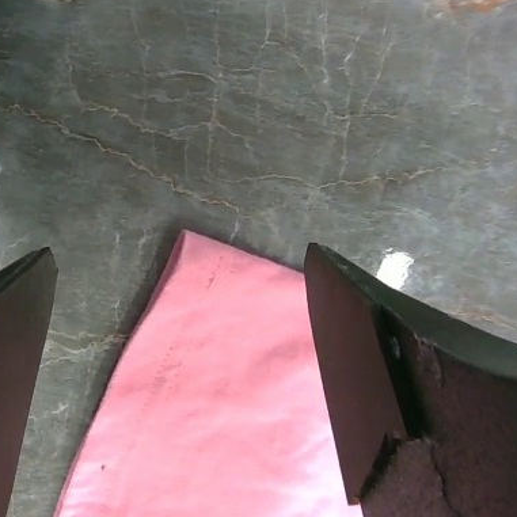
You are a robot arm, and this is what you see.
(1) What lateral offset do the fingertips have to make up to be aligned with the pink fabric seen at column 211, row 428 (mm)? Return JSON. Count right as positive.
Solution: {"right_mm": 11}
